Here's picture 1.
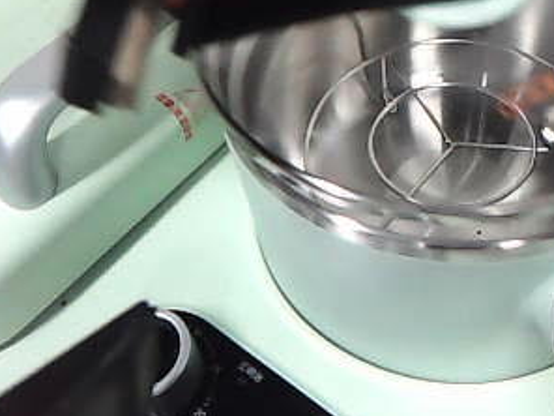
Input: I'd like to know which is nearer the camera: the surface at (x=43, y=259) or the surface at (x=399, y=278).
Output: the surface at (x=399, y=278)
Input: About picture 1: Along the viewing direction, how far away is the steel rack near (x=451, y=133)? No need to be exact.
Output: 0.31 m
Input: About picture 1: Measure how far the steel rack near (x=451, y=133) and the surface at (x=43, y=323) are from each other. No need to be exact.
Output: 0.16 m
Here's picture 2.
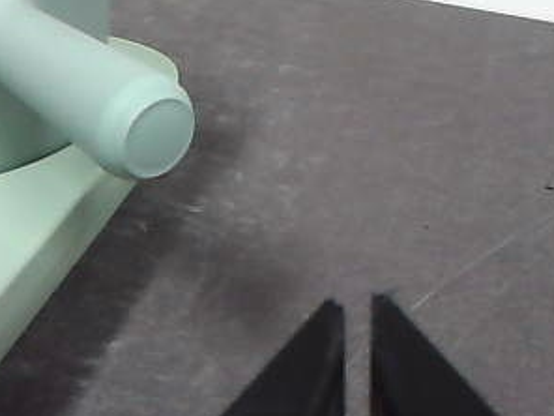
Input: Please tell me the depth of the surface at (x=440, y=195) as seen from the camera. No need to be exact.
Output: 0.43 m
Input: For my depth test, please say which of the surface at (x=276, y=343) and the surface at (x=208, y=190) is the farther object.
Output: the surface at (x=208, y=190)
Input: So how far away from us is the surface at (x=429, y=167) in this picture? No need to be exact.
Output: 0.45 m
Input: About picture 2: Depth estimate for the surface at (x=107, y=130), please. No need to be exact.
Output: 0.23 m
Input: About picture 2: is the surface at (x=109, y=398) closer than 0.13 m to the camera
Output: no
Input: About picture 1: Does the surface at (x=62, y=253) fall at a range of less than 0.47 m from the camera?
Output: yes
